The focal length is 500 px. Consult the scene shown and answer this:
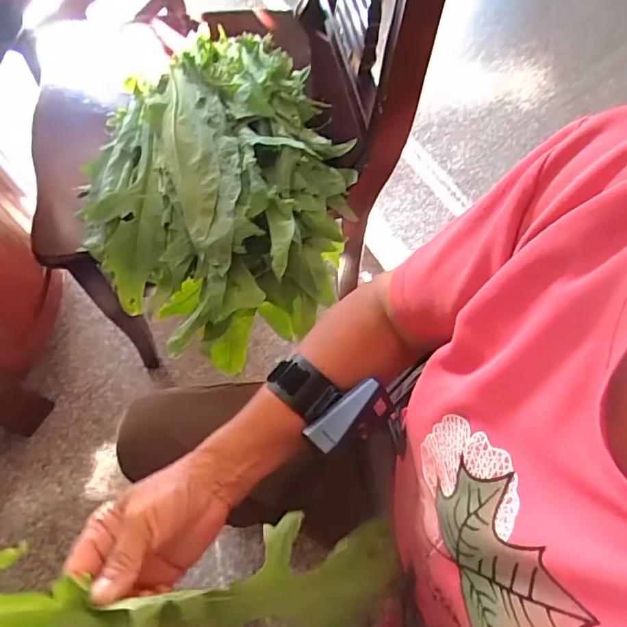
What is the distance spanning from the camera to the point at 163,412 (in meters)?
0.502

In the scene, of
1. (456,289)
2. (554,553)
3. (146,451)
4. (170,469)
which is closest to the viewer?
(554,553)

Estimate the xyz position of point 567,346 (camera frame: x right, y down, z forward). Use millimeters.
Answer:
(115, 15, 229)

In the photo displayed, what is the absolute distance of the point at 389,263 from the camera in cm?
109.2

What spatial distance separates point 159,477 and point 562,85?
125.9 cm

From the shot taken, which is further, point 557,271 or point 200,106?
point 200,106

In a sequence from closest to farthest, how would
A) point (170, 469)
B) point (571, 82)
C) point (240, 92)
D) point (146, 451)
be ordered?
point (170, 469), point (146, 451), point (240, 92), point (571, 82)

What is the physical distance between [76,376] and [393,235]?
69.7 cm

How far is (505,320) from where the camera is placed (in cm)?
26.2

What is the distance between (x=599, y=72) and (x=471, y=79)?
302 mm

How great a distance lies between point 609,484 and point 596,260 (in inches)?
3.72

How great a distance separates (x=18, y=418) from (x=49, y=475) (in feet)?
0.377

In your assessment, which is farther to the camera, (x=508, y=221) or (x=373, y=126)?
(x=373, y=126)

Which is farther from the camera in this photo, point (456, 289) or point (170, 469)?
point (170, 469)

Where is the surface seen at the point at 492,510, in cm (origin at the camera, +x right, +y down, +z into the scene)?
(9.5, 10.5, 26.8)

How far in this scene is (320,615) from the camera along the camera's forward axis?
33.3cm

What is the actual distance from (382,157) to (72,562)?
470 mm

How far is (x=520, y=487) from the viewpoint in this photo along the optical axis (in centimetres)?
25.8

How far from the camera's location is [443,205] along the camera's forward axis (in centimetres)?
108.2

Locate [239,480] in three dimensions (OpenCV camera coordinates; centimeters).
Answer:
(-5.5, 12.3, 37.0)

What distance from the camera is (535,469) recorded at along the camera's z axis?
24.6 centimetres

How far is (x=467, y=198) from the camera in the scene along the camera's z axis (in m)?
1.094

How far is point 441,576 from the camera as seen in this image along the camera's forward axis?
0.326m
